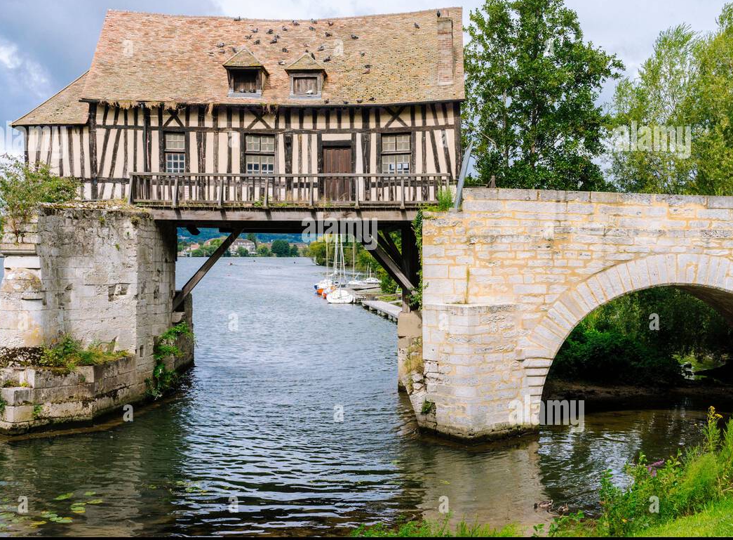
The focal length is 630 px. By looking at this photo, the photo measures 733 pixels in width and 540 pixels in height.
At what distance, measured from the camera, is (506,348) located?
10.6 metres

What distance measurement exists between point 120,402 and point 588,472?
9004mm

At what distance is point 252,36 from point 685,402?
14.3 meters

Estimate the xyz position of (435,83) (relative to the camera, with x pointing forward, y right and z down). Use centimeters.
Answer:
(1543, 167, -455)

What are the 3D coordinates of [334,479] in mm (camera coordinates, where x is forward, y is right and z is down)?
(9605, -484, 3174)

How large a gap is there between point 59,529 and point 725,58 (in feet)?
61.6

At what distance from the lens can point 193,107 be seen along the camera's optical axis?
15.3 metres

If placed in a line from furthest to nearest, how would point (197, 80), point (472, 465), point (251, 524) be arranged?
point (197, 80) > point (472, 465) > point (251, 524)

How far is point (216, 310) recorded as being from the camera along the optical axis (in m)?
37.6

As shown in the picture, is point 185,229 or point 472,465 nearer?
point 472,465

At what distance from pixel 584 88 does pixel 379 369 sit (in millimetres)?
10166

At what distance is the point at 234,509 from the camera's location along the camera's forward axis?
8392mm

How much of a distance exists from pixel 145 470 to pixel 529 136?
13933 mm

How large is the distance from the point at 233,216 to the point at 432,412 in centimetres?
626

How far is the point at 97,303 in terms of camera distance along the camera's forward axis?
12749 millimetres

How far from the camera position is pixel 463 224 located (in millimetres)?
10557

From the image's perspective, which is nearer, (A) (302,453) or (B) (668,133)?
(A) (302,453)

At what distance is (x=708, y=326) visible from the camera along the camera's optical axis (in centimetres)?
1603

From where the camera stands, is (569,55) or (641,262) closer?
(641,262)

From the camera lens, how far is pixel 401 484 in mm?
9209

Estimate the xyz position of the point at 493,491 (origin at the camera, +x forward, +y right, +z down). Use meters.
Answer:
(8.74, 1.73, 3.02)

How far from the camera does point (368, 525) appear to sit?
762 cm

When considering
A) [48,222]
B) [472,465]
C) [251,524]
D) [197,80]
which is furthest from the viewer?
[197,80]
